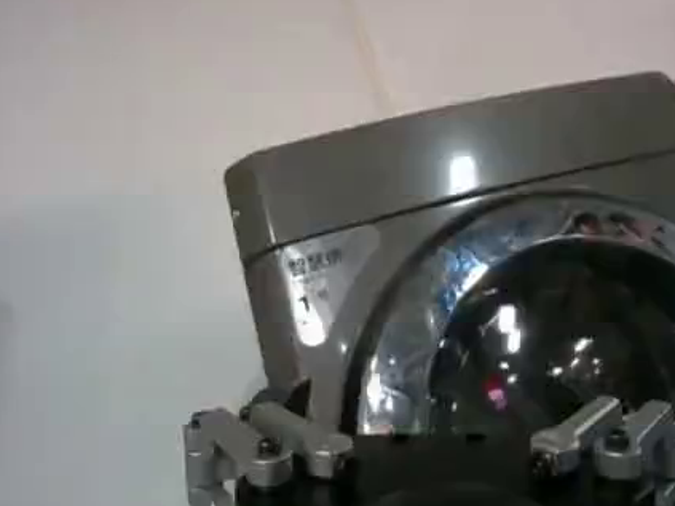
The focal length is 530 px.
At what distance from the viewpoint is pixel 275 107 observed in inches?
65.39

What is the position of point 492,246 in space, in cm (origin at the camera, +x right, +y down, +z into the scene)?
(18.0, -0.7, 59.5)

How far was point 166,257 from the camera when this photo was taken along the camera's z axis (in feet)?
4.817

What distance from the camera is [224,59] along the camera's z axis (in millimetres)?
1720

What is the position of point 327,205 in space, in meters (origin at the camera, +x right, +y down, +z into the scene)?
(-0.010, -0.058, 0.655)

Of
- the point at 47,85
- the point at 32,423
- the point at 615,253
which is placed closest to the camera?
the point at 615,253

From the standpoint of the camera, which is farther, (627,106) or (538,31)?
(538,31)

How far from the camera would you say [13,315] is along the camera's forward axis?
1397mm

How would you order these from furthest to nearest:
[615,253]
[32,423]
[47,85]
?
[47,85], [32,423], [615,253]

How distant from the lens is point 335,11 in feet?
5.960

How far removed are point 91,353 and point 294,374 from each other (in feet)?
3.143

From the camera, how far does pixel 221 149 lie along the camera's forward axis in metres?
1.599

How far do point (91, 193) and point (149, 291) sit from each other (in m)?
0.331

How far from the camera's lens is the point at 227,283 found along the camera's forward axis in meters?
1.449

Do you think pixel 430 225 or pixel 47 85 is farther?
pixel 47 85

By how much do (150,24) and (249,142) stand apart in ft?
1.745

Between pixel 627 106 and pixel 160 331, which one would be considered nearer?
pixel 627 106

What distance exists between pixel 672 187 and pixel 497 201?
25.6cm

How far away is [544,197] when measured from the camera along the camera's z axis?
0.628m

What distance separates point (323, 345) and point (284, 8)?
60.32 inches

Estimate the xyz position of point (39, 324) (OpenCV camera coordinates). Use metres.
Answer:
(-0.726, 0.178, 1.390)

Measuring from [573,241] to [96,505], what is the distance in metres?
1.191

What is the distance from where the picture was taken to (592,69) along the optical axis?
5.846 feet
